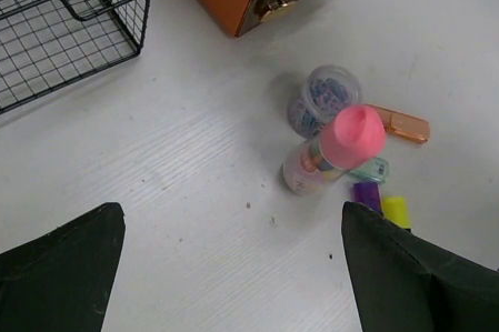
Prompt: In a horizontally flipped, selfie-style version of this photo, is the pink-capped bottle at pixel x=352, y=138 on the left or right?
Response: Left.

Prompt: Where would the pink-capped bottle at pixel x=352, y=138 land, bottom or top, once the image is given a quarter-turn counterclockwise?
Response: Top.

